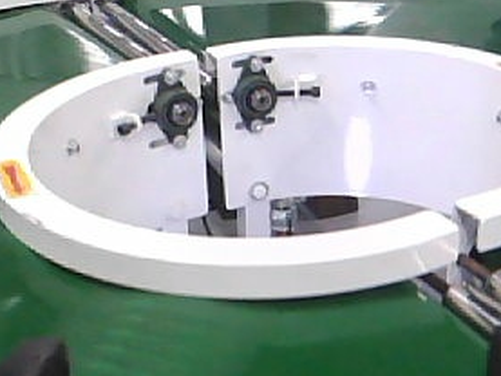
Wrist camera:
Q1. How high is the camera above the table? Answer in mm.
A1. It's 397 mm up.

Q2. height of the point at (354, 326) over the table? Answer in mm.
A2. Its height is 0 mm.

